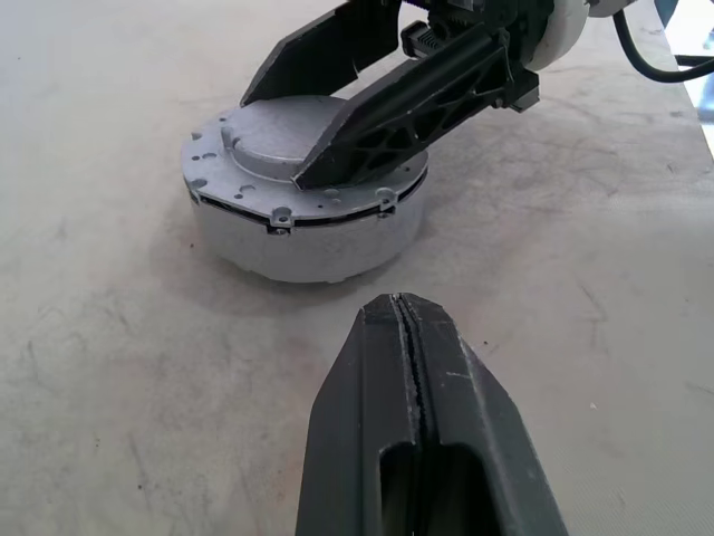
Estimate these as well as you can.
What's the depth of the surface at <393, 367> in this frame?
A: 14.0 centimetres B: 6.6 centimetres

B

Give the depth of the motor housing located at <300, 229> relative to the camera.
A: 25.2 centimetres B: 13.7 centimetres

B

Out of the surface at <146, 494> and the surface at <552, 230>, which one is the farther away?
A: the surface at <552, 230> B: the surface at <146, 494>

A

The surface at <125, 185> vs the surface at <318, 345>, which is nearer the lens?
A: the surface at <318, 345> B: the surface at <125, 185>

A

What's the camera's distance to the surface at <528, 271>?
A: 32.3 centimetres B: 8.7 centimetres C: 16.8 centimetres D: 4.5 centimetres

C

